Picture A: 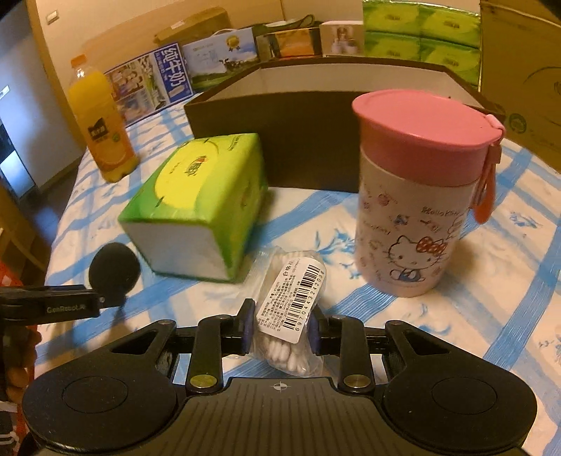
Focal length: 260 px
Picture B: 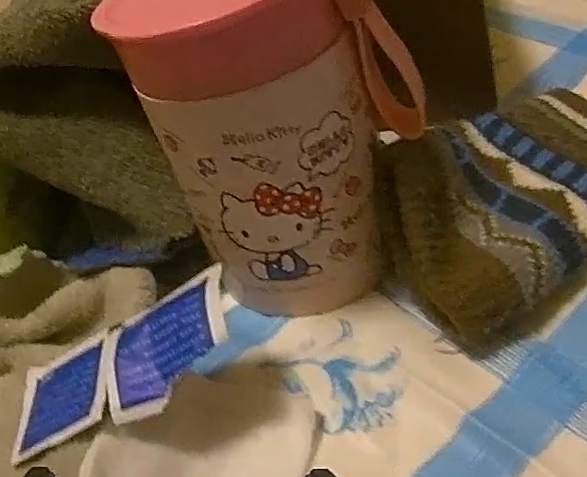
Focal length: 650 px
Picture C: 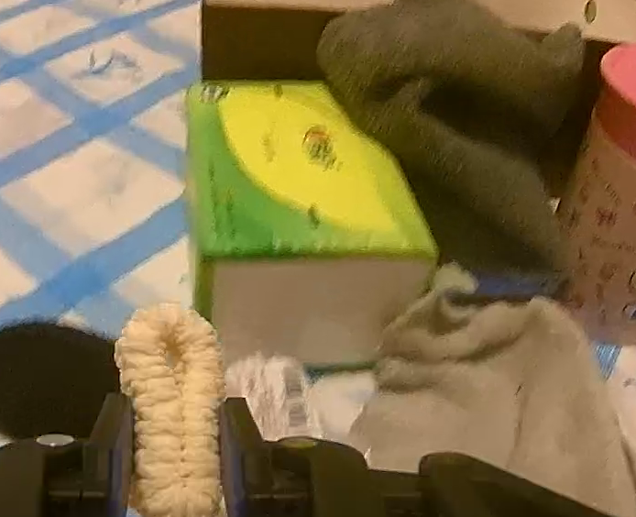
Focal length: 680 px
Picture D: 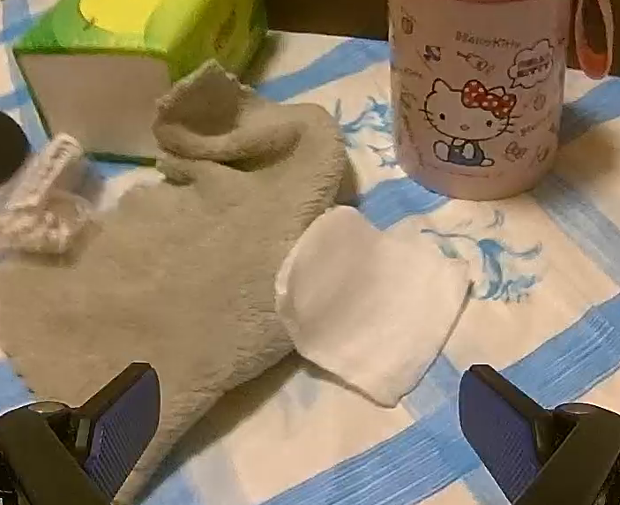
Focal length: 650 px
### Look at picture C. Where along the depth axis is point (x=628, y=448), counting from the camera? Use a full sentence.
Point (x=628, y=448) sits 0.268 m from the camera.

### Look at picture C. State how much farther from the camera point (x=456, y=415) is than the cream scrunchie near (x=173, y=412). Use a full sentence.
From the camera, point (x=456, y=415) is more distant than the cream scrunchie near (x=173, y=412) by 0.158 m.

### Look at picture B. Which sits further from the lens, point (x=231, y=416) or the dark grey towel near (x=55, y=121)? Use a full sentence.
Looking at the dark grey towel near (x=55, y=121) and point (x=231, y=416), the one further back is the dark grey towel near (x=55, y=121).

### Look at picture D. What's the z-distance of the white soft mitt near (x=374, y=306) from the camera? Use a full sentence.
Seen from the camera, the white soft mitt near (x=374, y=306) lies at a depth of 0.265 m.

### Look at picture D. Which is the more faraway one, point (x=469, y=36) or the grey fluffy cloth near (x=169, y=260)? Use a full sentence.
Measured from the camera, the farther of point (x=469, y=36) and the grey fluffy cloth near (x=169, y=260) is the grey fluffy cloth near (x=169, y=260).

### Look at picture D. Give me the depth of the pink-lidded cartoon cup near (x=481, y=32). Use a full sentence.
Along the camera's viewing axis, the pink-lidded cartoon cup near (x=481, y=32) is 0.246 m out.

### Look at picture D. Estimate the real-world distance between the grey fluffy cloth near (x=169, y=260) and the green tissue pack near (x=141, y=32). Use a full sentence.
The grey fluffy cloth near (x=169, y=260) and the green tissue pack near (x=141, y=32) are 0.113 m apart.

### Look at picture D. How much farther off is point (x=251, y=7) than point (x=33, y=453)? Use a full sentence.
Relative to point (x=33, y=453), point (x=251, y=7) is further back by 0.310 m.

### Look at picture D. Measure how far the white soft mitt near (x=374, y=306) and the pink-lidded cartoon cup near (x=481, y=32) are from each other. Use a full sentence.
The actual distance between the white soft mitt near (x=374, y=306) and the pink-lidded cartoon cup near (x=481, y=32) is close to 0.118 m.

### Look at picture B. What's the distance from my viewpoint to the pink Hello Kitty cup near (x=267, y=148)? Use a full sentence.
The pink Hello Kitty cup near (x=267, y=148) has a depth from the camera of 0.225 m.

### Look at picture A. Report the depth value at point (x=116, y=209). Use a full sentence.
Point (x=116, y=209) appears at a camera distance of 0.356 m.

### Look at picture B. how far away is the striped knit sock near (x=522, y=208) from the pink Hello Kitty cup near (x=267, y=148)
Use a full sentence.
Taking depth into account, the pink Hello Kitty cup near (x=267, y=148) and the striped knit sock near (x=522, y=208) are 0.107 m apart.

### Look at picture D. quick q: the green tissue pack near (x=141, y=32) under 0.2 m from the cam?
No

